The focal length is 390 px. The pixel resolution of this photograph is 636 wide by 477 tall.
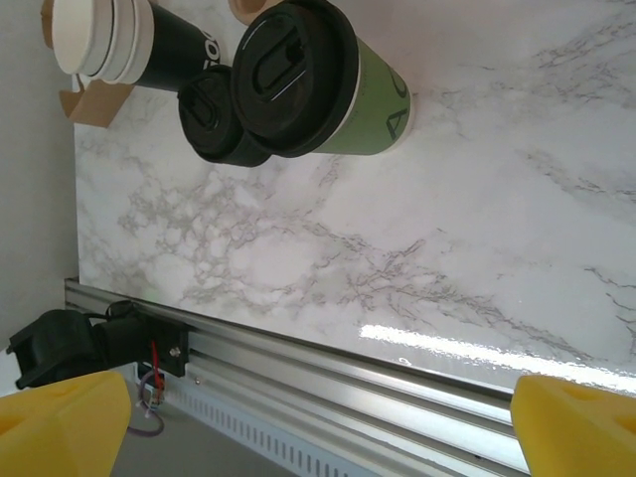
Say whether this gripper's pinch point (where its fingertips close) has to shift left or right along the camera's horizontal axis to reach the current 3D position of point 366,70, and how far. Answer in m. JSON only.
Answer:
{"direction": "right", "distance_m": 0.025}

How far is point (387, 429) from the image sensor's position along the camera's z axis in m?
0.322

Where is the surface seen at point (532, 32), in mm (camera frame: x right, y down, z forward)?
(134, -131, 242)

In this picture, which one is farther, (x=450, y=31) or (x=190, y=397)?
(x=190, y=397)

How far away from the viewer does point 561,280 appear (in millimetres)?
239

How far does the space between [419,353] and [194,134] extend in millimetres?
278

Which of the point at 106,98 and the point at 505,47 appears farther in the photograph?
the point at 106,98

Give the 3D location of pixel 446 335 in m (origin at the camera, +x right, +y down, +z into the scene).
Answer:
(0.095, 0.069, 0.286)

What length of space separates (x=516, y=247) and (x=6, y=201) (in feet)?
2.589

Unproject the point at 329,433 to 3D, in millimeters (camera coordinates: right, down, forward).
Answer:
(11, 177, 359)

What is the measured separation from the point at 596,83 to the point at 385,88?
12.1 cm

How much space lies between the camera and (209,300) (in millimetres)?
465

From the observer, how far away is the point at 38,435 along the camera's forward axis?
0.065 metres

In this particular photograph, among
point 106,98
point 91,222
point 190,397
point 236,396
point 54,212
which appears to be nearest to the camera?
point 236,396

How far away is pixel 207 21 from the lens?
0.444m

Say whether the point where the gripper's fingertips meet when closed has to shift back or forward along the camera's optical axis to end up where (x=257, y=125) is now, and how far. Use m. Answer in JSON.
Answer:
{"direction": "forward", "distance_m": 0.131}

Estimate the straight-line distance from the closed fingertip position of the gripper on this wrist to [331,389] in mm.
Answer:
281

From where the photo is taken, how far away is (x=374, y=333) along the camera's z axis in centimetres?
32.4

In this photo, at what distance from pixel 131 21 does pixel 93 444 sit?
356mm

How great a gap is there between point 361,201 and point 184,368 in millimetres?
336

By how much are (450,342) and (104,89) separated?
54.5 cm

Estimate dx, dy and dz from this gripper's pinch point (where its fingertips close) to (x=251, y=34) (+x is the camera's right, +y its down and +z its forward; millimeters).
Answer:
(-38, -154, 128)

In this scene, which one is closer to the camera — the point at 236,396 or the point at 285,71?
the point at 285,71

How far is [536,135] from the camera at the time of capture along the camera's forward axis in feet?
0.798

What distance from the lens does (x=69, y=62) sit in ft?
1.101

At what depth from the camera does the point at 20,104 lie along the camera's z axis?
0.676 metres

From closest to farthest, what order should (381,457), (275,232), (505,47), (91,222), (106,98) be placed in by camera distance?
(505,47) < (381,457) < (275,232) < (106,98) < (91,222)
